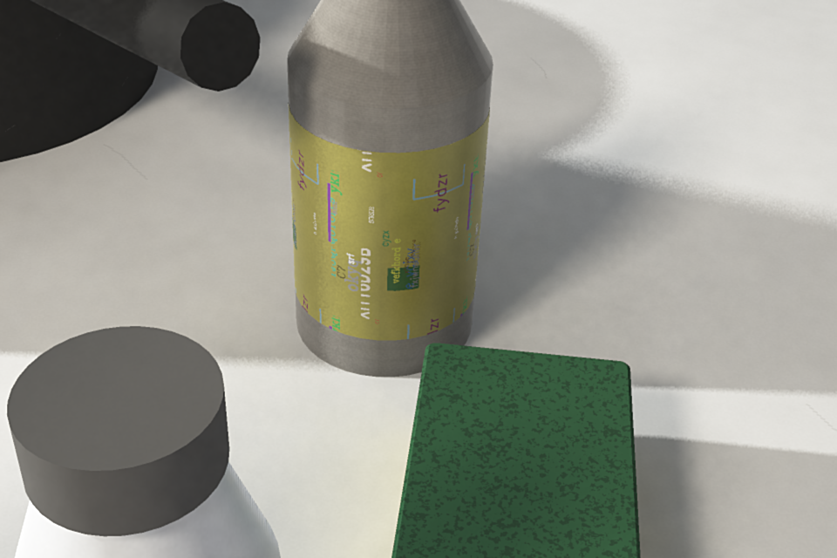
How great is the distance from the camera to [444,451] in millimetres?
292

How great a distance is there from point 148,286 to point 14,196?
0.080 m

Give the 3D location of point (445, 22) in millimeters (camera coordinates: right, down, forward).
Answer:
(7, -68, 310)

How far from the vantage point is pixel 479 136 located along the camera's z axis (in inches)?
12.95

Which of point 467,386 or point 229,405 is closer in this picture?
point 467,386

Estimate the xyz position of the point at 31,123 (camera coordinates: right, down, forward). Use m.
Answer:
(-0.150, -0.061, 0.453)

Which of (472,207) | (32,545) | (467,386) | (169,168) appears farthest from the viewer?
(169,168)

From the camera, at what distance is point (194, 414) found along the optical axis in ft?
0.532

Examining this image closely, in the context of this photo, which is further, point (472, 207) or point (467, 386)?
point (472, 207)

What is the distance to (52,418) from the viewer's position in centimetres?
16.1

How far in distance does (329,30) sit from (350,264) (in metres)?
0.068

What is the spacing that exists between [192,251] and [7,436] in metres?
0.101

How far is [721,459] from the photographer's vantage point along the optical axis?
340 mm

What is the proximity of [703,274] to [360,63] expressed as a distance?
0.167 m

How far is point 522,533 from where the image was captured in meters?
0.272

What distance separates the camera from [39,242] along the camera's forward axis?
0.414 metres

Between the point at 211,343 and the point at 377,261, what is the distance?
71 mm

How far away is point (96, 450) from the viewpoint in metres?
0.156

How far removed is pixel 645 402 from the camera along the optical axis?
14.11 inches

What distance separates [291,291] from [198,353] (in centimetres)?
22.4

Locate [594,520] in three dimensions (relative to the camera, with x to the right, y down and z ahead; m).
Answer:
(0.042, 0.057, 0.276)

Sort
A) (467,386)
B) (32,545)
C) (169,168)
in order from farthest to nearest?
1. (169,168)
2. (467,386)
3. (32,545)
